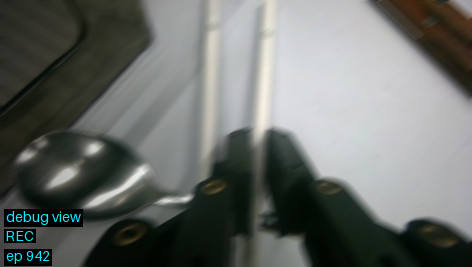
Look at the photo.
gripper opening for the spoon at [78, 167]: 3 cm
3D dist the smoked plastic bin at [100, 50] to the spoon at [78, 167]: 5 cm
